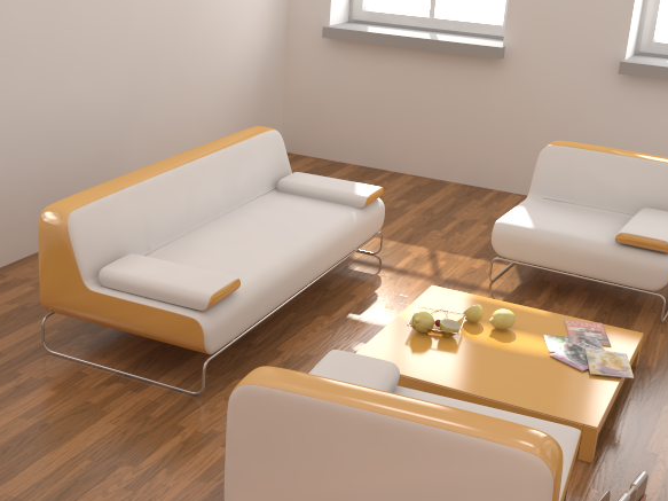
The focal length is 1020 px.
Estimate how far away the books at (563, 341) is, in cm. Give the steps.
Edges: (546, 344), (607, 347)
Real size ≈ 26.4 cm
Size in the image = √((607 − 546)² + (347 − 344)²) = 61 px
Depth = focal length × real size ÷ size in the image = 1020 × 26.4 ÷ 61 = 441.4 cm
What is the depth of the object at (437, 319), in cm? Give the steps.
Edges: (409, 319), (464, 323)
Real size ≈ 24.1 cm
Size in the image = √((464 − 409)² + (323 − 319)²) = 55 px
Depth = focal length × real size ÷ size in the image = 1020 × 24.1 ÷ 55 = 446.9 cm
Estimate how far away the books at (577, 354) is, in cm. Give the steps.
Edges: (550, 351), (588, 369)
Real size ≈ 17.6 cm
Size in the image = √((588 − 550)² + (369 − 351)²) = 42 px
Depth = focal length × real size ÷ size in the image = 1020 × 17.6 ÷ 42 = 427.4 cm
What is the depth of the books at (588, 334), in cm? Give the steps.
Edges: (565, 320), (611, 347)
Real size ≈ 23.8 cm
Size in the image = √((611 − 565)² + (347 − 320)²) = 53 px
Depth = focal length × real size ÷ size in the image = 1020 × 23.8 ÷ 53 = 458.0 cm
